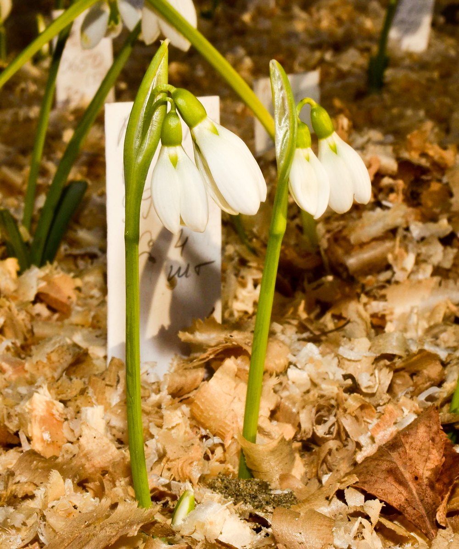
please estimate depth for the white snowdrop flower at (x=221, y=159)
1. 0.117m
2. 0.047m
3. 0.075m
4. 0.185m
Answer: 4.
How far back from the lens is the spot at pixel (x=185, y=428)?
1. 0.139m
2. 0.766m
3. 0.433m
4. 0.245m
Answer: 4.
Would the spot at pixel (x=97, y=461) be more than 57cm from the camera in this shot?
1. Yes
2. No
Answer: 2.
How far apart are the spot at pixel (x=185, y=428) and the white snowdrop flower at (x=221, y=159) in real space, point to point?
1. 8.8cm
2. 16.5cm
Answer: 1.
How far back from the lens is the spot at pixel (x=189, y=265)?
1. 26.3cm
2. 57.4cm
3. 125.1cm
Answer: 1.
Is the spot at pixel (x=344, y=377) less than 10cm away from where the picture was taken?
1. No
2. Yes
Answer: 1.
